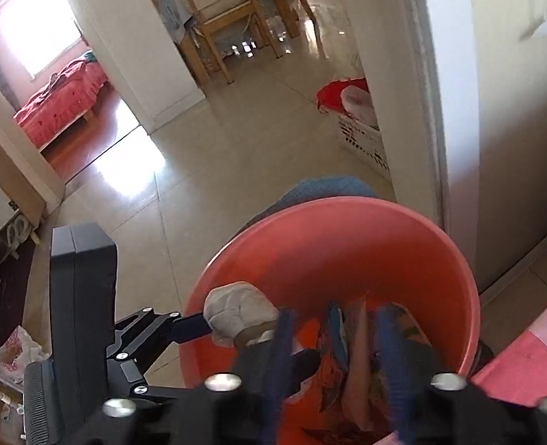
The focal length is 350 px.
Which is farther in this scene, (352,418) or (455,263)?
(352,418)

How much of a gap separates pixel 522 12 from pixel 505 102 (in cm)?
12.0

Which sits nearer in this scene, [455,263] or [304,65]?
[455,263]

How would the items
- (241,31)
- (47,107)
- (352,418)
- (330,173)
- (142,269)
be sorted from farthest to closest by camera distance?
(47,107)
(241,31)
(142,269)
(330,173)
(352,418)

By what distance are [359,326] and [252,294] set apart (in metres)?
0.142

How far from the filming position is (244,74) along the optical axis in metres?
2.116

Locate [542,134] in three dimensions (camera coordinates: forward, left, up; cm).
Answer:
(40.9, -40.4, 13.9)

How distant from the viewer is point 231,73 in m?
2.224

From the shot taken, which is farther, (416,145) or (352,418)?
(416,145)

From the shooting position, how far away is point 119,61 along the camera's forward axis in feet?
5.859

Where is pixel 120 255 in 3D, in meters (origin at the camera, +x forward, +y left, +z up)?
(1.400, 0.657, -0.137)

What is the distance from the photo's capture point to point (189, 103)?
213.8 centimetres

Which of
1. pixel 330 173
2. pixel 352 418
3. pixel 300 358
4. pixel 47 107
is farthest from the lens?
pixel 47 107

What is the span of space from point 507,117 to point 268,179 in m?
0.973

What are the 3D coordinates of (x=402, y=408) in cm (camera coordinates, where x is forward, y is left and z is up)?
(7.1, -2.9, -4.4)

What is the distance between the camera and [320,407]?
0.349 meters

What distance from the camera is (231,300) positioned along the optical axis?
23.2 cm

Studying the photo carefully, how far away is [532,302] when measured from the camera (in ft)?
1.902

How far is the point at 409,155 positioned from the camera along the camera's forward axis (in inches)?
17.94

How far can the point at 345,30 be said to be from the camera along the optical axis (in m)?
2.032

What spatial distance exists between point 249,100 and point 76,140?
219.2 cm

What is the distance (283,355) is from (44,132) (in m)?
3.899

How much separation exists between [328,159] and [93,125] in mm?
2812
